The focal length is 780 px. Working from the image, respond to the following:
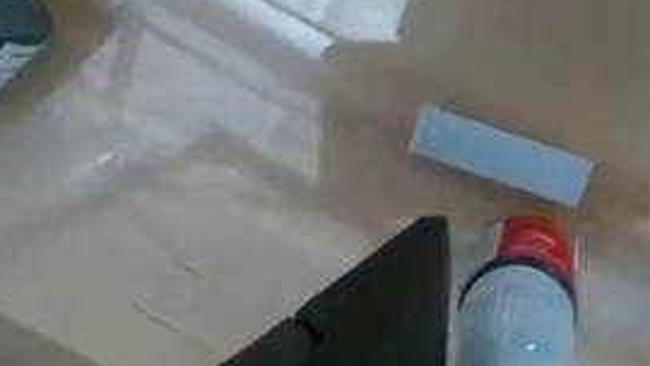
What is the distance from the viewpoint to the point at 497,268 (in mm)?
115

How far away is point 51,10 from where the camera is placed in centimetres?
16.3

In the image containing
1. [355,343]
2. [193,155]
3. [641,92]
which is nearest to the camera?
[355,343]

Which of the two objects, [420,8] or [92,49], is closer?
[420,8]

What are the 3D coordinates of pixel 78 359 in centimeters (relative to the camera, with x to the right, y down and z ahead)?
(-5.0, 3.6, 18.3)

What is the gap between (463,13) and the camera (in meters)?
0.137

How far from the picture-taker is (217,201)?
0.533 ft

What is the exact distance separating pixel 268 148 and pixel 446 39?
41 millimetres

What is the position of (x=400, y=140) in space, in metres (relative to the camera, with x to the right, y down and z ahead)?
(0.014, -0.008, 0.147)

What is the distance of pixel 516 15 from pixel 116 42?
3.04 inches

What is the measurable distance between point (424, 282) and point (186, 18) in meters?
0.088

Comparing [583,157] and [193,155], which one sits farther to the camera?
[193,155]

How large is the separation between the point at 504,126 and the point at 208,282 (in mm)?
69

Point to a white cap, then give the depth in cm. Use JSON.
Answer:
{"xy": [516, 309], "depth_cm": 10.7}

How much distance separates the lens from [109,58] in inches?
6.37

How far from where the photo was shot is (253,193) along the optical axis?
0.160 metres

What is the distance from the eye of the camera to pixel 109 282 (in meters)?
0.176

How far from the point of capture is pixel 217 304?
169 mm

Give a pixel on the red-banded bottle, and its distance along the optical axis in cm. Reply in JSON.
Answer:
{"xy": [518, 256], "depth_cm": 11.7}
